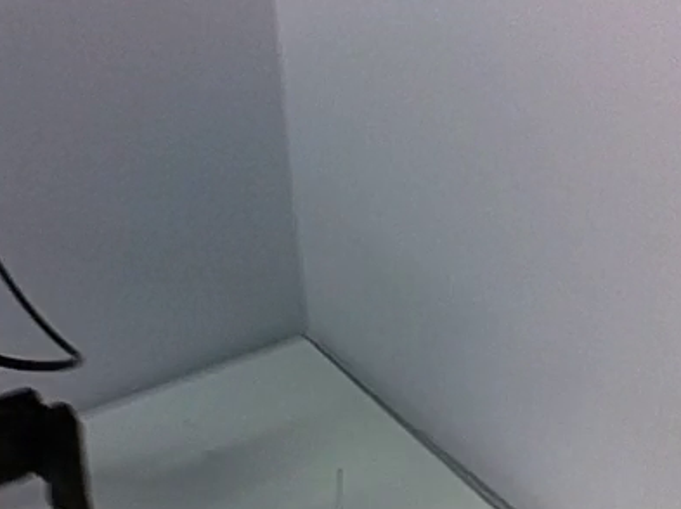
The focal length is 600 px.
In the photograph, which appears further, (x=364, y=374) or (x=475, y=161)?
(x=364, y=374)

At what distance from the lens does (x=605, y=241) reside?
34.7 centimetres

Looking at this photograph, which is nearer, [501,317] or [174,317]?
[501,317]

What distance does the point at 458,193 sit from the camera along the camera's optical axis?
1.496 feet

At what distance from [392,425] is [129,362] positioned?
35.9cm

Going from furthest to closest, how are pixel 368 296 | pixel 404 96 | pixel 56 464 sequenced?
pixel 368 296 → pixel 404 96 → pixel 56 464

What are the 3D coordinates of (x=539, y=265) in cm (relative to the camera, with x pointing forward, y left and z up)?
(40.0, -13.9, -0.6)

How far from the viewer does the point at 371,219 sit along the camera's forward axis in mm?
574

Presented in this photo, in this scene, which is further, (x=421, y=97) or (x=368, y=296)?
(x=368, y=296)

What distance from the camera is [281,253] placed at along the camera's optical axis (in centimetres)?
81.9

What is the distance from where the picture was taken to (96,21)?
0.588 m

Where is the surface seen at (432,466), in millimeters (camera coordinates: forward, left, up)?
(551, -91, -206)

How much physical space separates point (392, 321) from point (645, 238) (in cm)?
30.3

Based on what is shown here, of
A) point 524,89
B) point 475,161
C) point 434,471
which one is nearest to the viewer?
point 524,89

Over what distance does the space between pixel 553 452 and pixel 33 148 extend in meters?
0.597

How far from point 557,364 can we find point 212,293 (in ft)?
1.651

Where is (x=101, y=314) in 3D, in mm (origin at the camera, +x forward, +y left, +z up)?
(698, 297, -71)

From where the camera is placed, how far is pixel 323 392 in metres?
0.668

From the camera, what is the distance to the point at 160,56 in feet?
2.122

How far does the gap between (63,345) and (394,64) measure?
19.32 inches

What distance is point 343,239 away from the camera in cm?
63.5

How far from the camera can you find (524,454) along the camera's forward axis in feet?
1.501

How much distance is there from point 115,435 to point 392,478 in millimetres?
308
